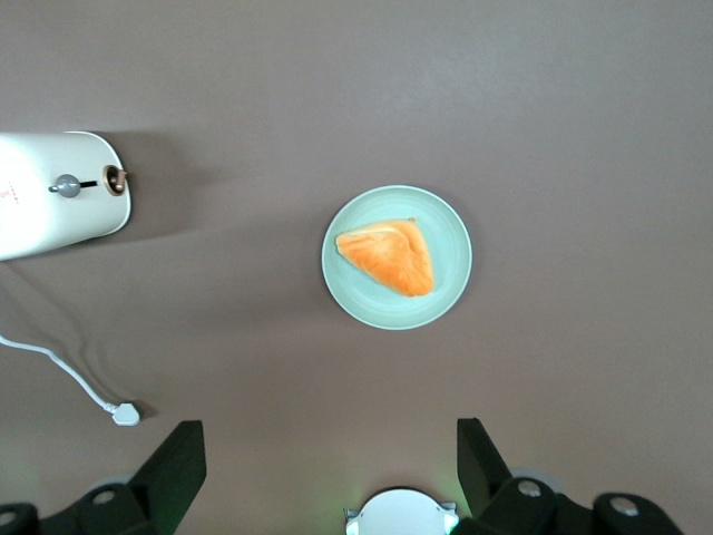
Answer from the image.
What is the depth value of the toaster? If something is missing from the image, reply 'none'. 17.5 inches
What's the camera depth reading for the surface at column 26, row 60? 21.4 inches
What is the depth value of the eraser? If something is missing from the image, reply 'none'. none
